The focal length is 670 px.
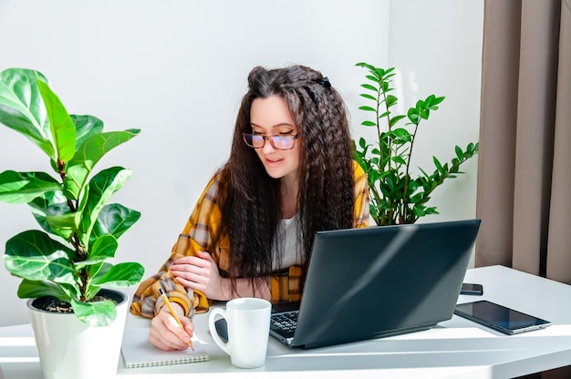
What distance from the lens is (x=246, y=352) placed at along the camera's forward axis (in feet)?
3.64

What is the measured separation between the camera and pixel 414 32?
2943 millimetres

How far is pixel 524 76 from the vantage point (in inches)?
75.8

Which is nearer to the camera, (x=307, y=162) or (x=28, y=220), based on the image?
(x=307, y=162)

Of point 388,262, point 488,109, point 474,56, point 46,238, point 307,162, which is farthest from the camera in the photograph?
point 474,56

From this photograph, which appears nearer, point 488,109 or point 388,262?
point 388,262

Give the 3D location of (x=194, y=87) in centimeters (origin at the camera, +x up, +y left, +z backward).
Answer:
(43, 38, -281)

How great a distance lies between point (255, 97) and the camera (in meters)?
1.67

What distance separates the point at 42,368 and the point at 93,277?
0.16 meters

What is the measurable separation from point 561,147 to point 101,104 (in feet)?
5.58

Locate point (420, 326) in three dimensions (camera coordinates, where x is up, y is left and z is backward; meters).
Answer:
(-0.27, -0.27, -1.32)

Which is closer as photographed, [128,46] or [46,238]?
[46,238]

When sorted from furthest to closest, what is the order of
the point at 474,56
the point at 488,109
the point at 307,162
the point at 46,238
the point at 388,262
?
1. the point at 474,56
2. the point at 488,109
3. the point at 307,162
4. the point at 388,262
5. the point at 46,238

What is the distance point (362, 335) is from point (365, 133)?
208cm

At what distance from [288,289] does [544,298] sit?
0.61 m

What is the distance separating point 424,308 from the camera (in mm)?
1292

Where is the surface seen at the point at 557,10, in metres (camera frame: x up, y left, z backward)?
(0.51, -0.78, -1.90)

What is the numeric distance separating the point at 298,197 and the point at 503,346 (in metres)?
0.65

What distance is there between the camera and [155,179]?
9.09 ft

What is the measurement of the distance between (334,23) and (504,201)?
1.38m

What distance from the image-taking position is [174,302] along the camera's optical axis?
1.38m

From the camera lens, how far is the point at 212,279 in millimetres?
1505

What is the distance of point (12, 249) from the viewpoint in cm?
97
